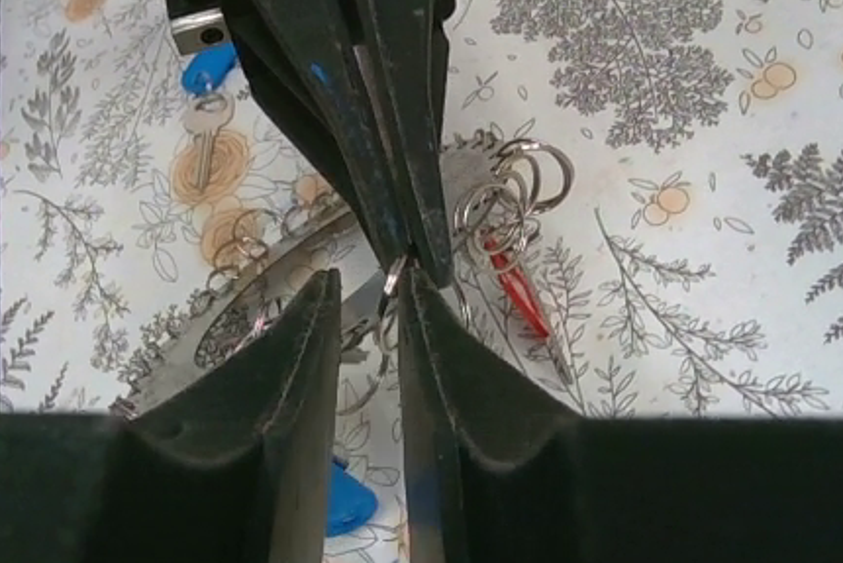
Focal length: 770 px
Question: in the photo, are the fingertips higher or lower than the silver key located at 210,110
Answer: Lower

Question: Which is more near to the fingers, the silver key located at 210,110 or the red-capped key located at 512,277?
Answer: The red-capped key

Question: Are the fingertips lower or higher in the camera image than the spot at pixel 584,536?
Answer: Higher

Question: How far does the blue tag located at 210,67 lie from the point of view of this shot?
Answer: 36.9 cm

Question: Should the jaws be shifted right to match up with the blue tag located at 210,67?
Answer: No

